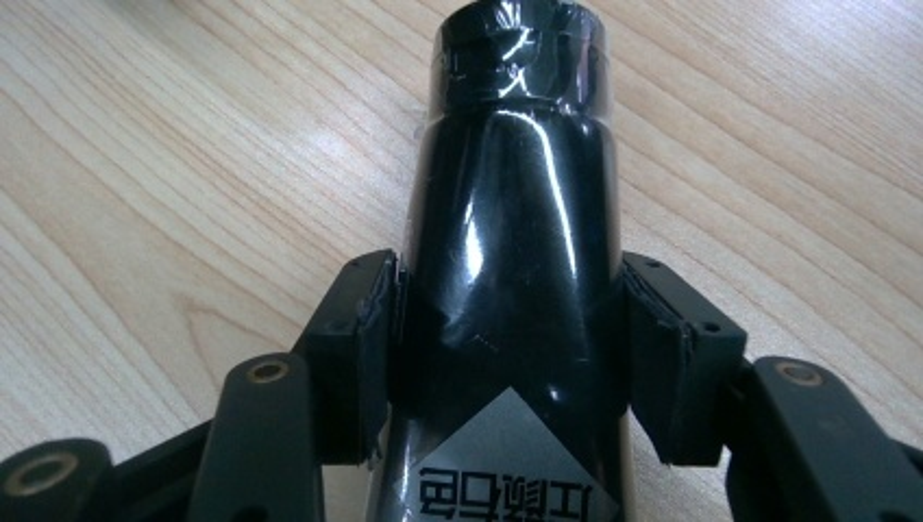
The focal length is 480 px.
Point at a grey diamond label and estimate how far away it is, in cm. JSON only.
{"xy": [501, 473], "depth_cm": 7.0}
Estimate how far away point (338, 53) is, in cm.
13.0
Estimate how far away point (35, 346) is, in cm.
11.1
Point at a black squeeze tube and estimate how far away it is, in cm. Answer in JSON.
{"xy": [510, 259], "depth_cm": 7.6}
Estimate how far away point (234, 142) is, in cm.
12.4
